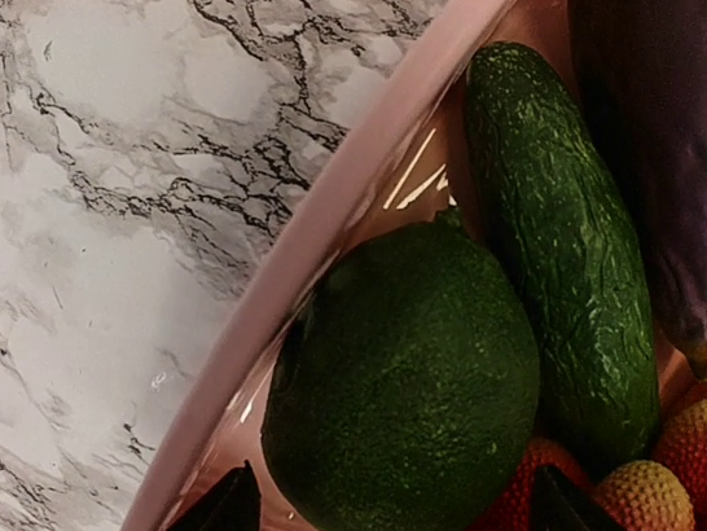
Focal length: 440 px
Q1. The distance from the gripper fingertips to the dark purple eggplant at 684,27 is what?
A1. about 0.125 metres

